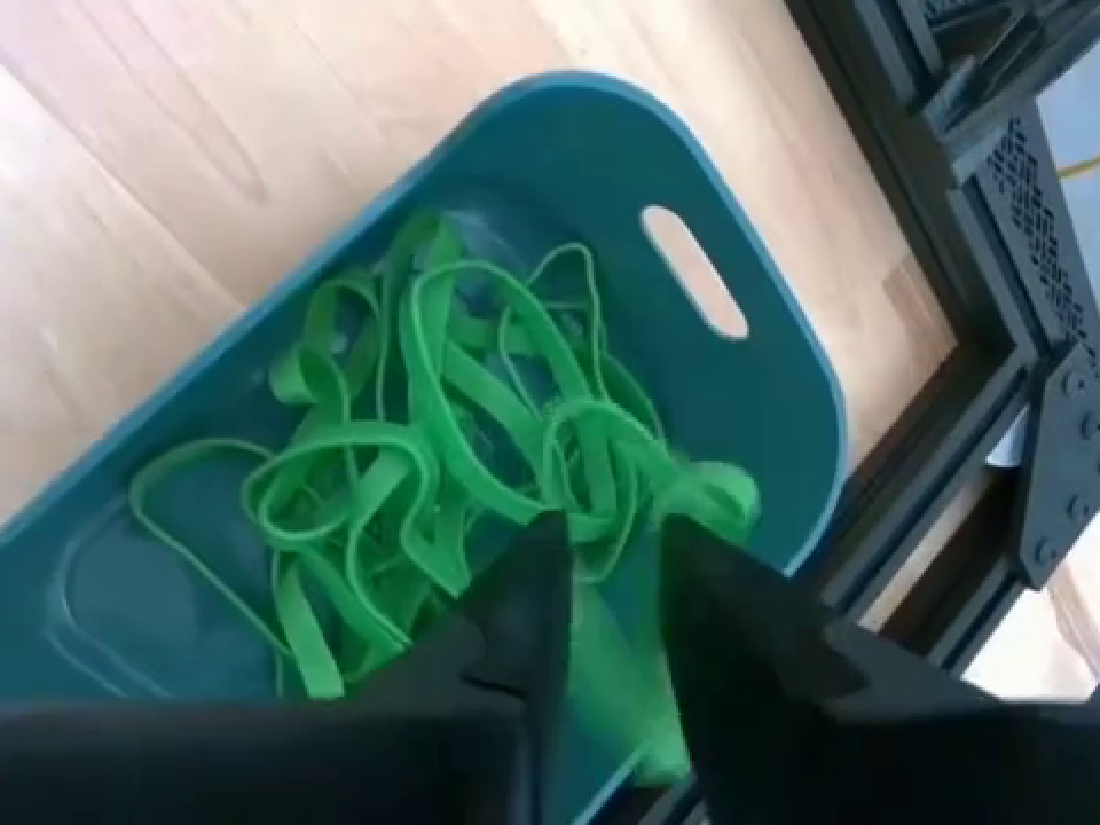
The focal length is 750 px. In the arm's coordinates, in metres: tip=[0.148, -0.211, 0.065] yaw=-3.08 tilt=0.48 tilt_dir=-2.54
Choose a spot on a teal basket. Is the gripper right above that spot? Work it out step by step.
Teal basket: pixel (72, 615)
Going straight down, the gripper lands at: (515, 488)
Gap right in the picture ~ -0.080 m
Gap up in the picture ~ -0.023 m
Picture right, in the arm's axes = (cos(yaw), sin(yaw)) = (cos(-3.08), sin(-3.08)) = (-0.998, -0.062)
Picture up, in the arm's axes = (-sin(yaw), cos(yaw)) = (0.062, -0.998)
Move = gap right * picture right + gap up * picture up = -0.080 * (-0.998, -0.062) + (-0.023) * (0.062, -0.998) = (0.078, 0.028) m
New position = tip + move = (0.148, -0.211) + (0.078, 0.028) = (0.226, -0.183) m
Distance to move = sqrt(0.078**2 + 0.028**2) = 0.083 m
Lined up (within 0.02 m)? 0.083 >= 0.02, so no
